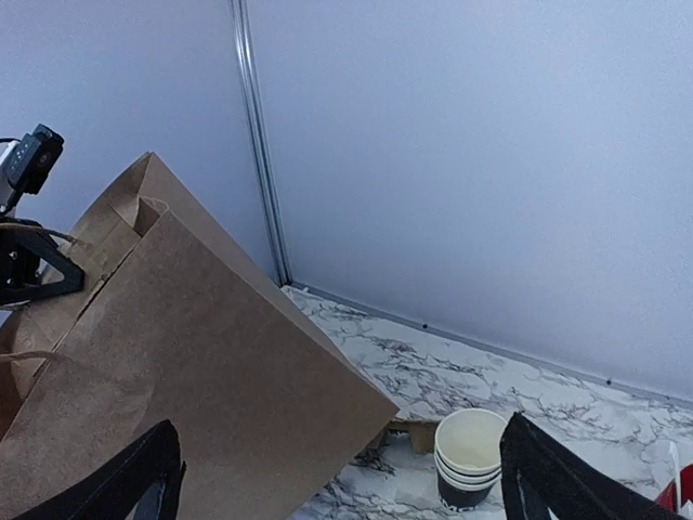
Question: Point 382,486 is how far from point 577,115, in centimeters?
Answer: roughly 60cm

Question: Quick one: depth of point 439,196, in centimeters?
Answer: roughly 66cm

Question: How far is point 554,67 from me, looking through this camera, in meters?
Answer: roughly 0.44m

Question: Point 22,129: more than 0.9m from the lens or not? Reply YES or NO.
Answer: NO

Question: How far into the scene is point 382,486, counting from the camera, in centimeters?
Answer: roughly 45cm

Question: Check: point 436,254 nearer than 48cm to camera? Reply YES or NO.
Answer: NO

